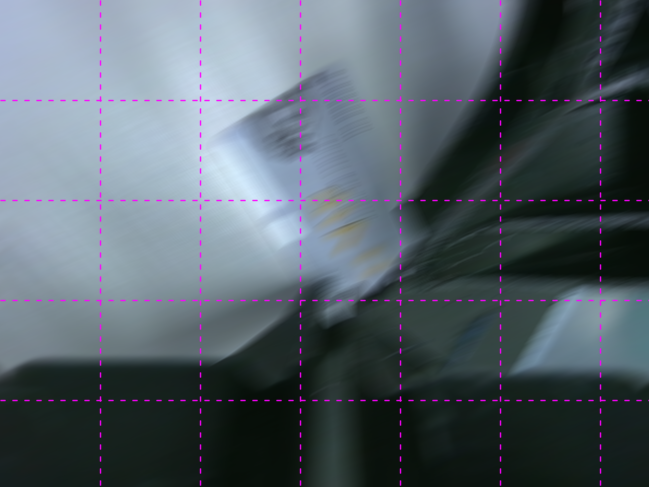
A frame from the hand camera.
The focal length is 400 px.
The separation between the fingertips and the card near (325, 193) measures four centimetres.
